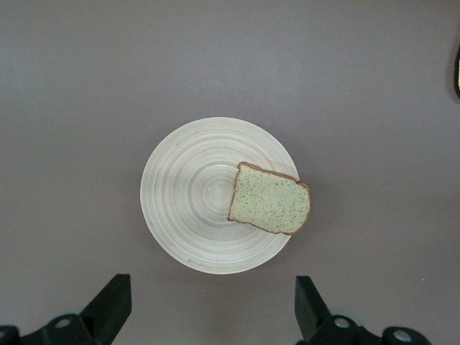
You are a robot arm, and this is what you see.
In the gripper's forward direction, the gap from the tips to the bread @ (272,201) measures 34.0cm.
With respect to the fingers, the bread @ (272,201) is located on the right.
For the TCP to aim directly at the plate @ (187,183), the required in-plane correction is 7.6cm left and 1.4cm up.
